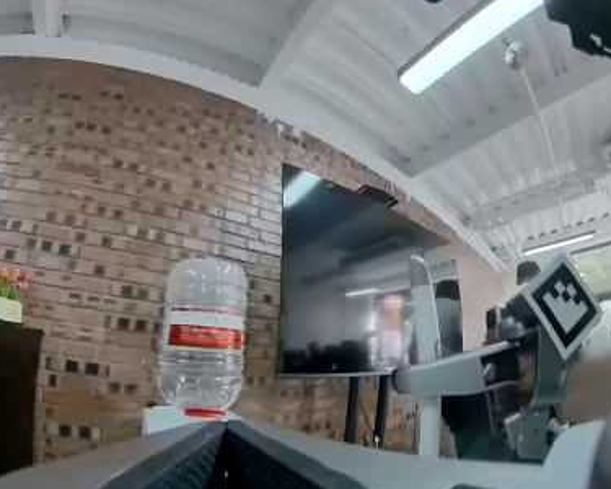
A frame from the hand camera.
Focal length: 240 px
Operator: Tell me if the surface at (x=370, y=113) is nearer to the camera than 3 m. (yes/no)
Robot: Yes.
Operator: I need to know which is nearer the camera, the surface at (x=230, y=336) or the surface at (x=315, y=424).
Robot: The surface at (x=230, y=336).
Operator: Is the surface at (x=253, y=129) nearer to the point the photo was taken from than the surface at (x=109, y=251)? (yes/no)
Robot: No.
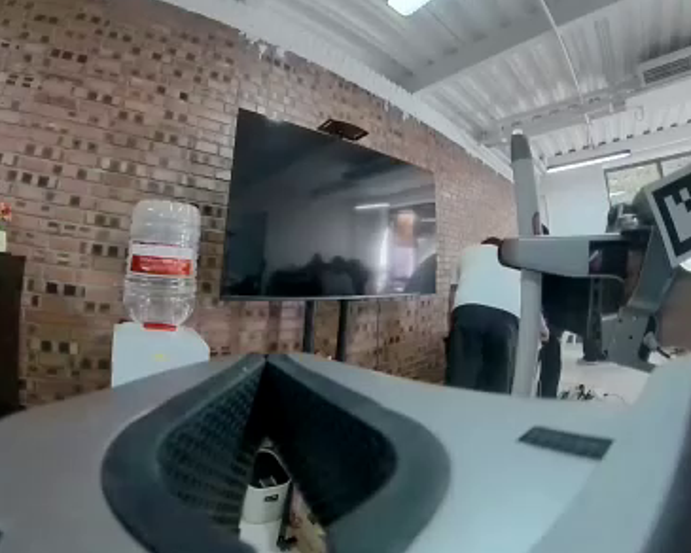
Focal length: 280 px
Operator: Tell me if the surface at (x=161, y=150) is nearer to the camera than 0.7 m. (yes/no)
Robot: No.
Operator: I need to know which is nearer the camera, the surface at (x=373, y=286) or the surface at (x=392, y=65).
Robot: The surface at (x=373, y=286).
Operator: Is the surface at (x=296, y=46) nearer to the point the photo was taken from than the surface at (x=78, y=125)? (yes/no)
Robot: No.
